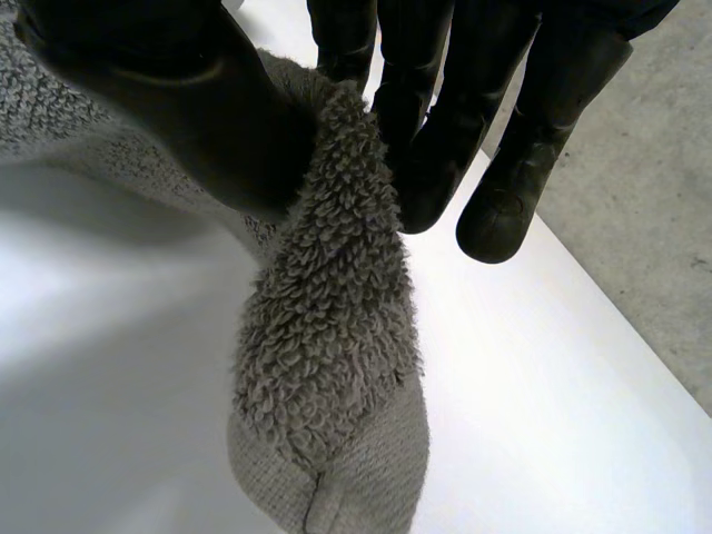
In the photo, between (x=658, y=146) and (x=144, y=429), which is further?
(x=658, y=146)

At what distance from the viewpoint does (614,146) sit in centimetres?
53.8

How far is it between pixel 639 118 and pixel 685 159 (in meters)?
0.070

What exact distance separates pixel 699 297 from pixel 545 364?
322 mm

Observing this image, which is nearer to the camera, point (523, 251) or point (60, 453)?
point (60, 453)

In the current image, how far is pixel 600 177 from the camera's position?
1.822 ft

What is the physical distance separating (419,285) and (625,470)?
0.698 feet

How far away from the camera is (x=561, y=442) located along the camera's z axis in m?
0.296

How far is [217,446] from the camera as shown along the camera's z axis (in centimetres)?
16.8

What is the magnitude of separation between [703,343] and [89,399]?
2.144 feet

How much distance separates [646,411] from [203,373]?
43.9 centimetres

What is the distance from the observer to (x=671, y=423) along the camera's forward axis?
449 millimetres

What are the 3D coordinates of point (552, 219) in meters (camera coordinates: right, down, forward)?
(0.275, -0.060, 0.599)

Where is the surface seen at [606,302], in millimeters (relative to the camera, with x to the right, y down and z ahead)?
(329, 50, 562)

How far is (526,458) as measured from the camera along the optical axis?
264 millimetres

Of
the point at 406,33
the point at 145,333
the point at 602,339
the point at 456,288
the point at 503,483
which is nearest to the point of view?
the point at 406,33

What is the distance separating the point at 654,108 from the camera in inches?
19.96

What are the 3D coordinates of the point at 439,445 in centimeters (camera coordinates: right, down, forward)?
(4.6, 9.6, 22.9)

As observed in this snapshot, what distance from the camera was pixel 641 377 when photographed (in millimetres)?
474

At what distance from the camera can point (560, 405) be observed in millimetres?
325

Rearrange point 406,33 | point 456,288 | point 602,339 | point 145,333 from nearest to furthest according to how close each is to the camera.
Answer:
1. point 406,33
2. point 145,333
3. point 456,288
4. point 602,339

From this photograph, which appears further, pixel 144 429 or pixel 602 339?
pixel 602 339

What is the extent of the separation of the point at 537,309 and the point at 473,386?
16.9 centimetres
